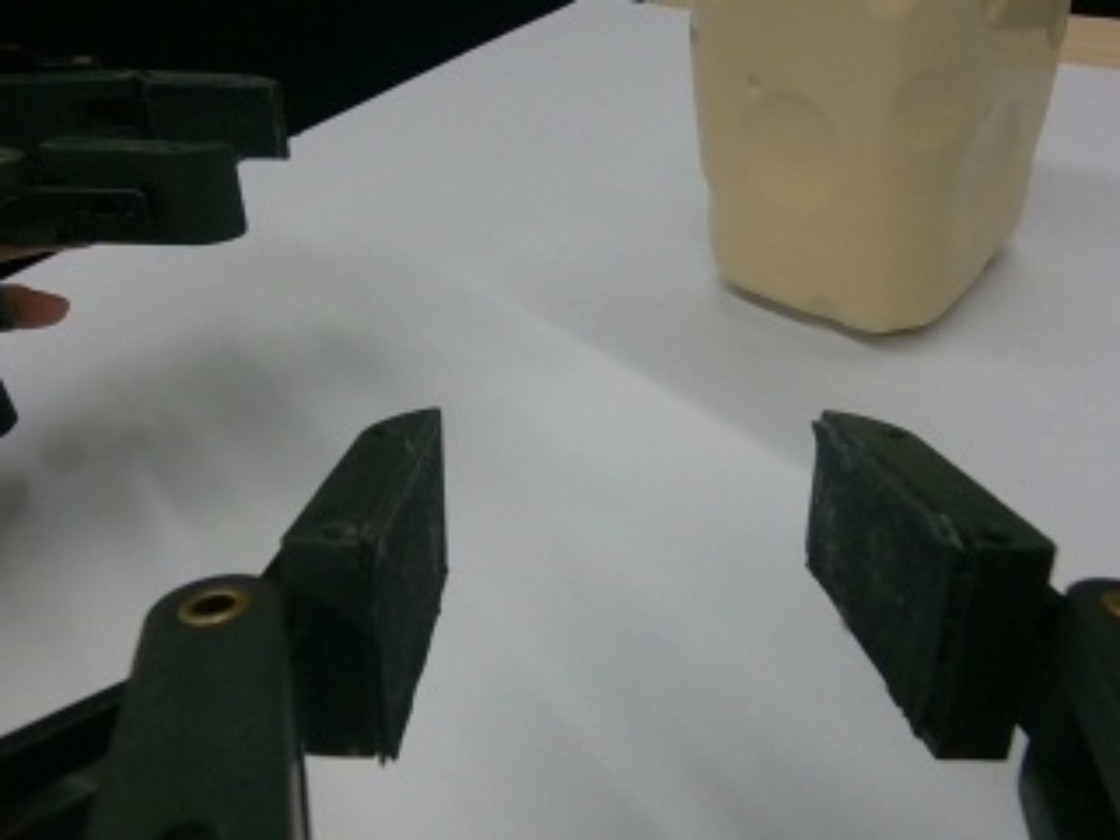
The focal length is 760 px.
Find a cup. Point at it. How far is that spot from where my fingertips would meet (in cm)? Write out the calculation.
Where the fingertips would meet: at (625, 463), depth ≈ 11.2 cm
Cup: at (869, 148), depth ≈ 18.9 cm
Forward = object depth - fingertip depth = 18.9 - 11.2 = 7.7 cm
Right of the fingertips ≈ 6.7 cm
Down from the fingertips ≈ -7.4 cm
Distance = √(forward² + right² + down²) = √(7.7² + 6.7² + (-7.4)²) = 12.6 cm
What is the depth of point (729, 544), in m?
0.194
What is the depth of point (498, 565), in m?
0.206
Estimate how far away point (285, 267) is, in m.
0.356
